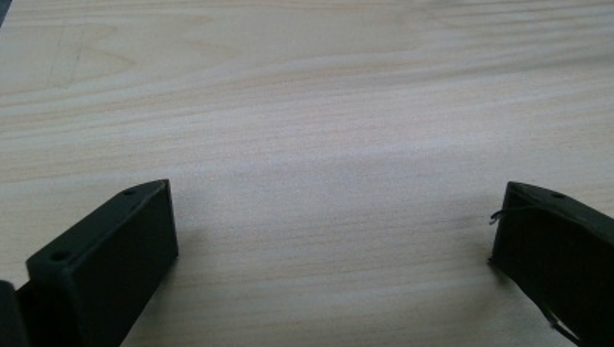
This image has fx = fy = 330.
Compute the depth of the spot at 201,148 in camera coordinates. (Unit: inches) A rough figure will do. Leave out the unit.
5
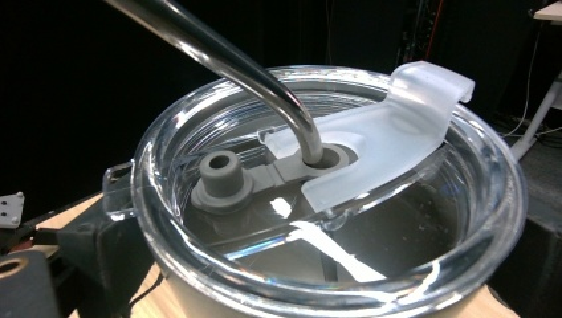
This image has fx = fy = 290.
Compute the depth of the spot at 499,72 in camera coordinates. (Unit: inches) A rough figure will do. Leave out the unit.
58
